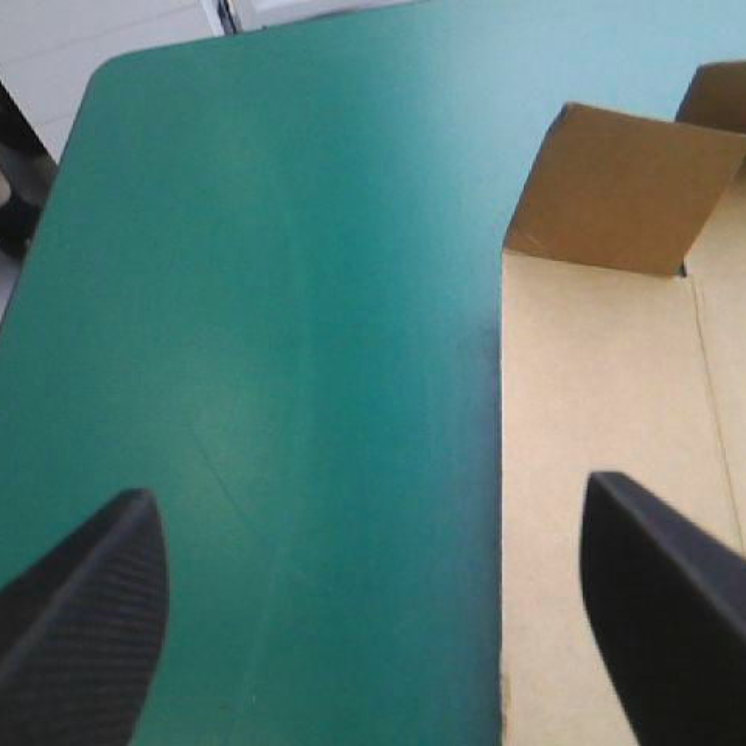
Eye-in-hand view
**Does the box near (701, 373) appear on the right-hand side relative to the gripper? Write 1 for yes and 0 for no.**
1

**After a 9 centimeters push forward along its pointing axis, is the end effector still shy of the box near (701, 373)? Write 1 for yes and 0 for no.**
1

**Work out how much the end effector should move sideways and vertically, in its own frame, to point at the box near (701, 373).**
15.8 centimeters to the right, 7.2 centimeters down

